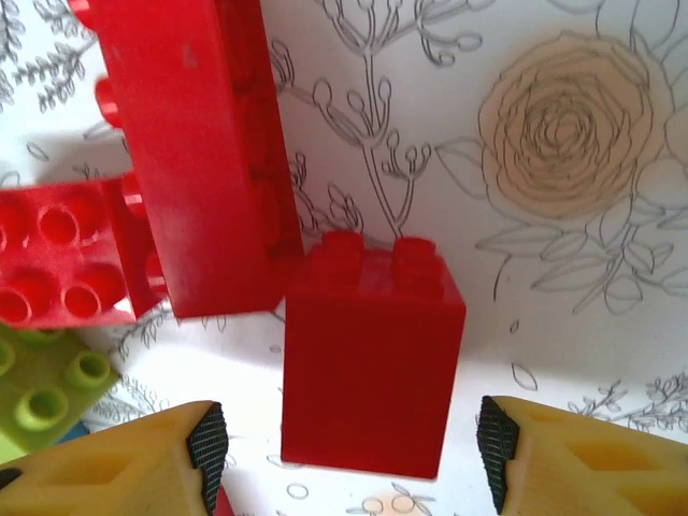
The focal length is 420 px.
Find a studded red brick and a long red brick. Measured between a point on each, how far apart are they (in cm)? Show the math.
Studded red brick: pixel (59, 253), depth ≈ 8.6 cm
Long red brick: pixel (199, 151), depth ≈ 7.5 cm
Difference across the image ≈ 3.8 cm
Depth difference = 8.6 - 7.5 = 1.1 cm
Total distance = √(difference across the image² + depth difference²) = √(3.8² + 1.1²) = 4.0 cm
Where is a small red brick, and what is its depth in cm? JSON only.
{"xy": [371, 356], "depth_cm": 7.5}
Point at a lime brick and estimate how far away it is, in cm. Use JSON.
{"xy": [43, 388], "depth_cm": 9.7}
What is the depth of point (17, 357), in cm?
9.7
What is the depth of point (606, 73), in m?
0.087
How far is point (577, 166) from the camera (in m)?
0.093
